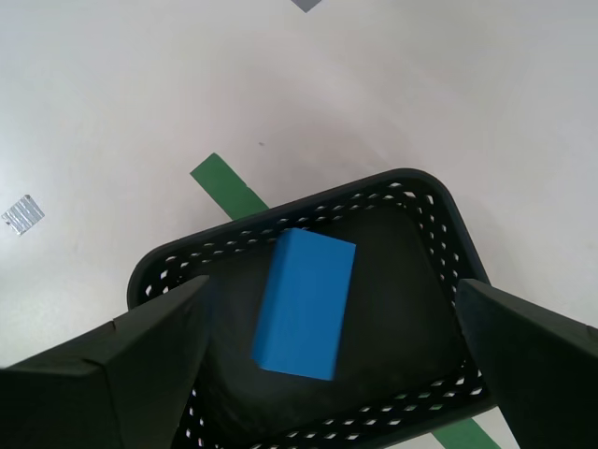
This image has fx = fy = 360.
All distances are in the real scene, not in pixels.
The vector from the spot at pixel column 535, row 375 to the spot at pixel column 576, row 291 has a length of 222 millimeters.
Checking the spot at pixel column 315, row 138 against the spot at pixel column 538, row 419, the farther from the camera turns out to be the spot at pixel column 315, row 138.
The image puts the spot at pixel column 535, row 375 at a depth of 74 millimeters.
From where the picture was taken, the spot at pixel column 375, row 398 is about 235 millimeters away.
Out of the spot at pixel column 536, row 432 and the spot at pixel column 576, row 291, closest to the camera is the spot at pixel column 536, row 432.
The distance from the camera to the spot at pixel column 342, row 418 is 225 millimeters.
